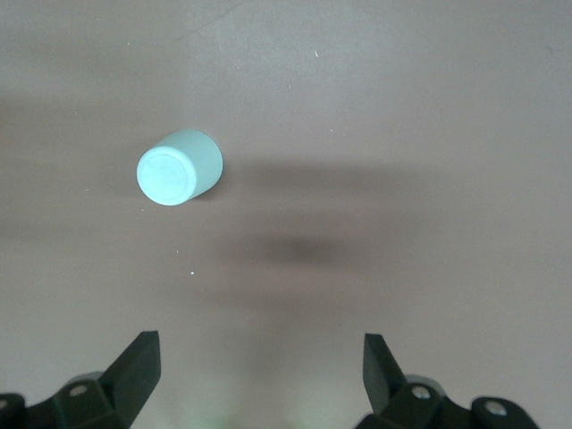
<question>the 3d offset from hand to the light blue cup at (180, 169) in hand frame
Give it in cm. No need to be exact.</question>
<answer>9 cm left / 8 cm up / 16 cm forward</answer>
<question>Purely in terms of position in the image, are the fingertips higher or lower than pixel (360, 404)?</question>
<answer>higher</answer>
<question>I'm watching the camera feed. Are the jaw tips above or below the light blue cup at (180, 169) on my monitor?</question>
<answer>below</answer>
